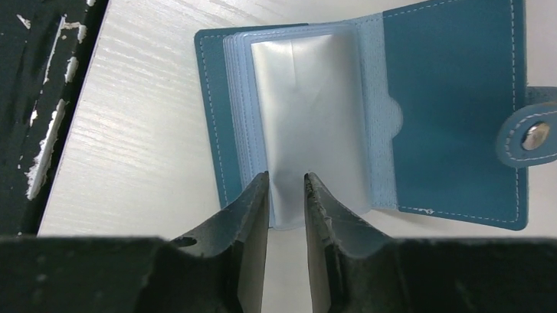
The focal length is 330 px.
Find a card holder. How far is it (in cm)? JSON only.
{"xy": [416, 134], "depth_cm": 15.5}
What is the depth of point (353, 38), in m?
0.164
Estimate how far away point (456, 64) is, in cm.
13.1
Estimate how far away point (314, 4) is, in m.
0.172
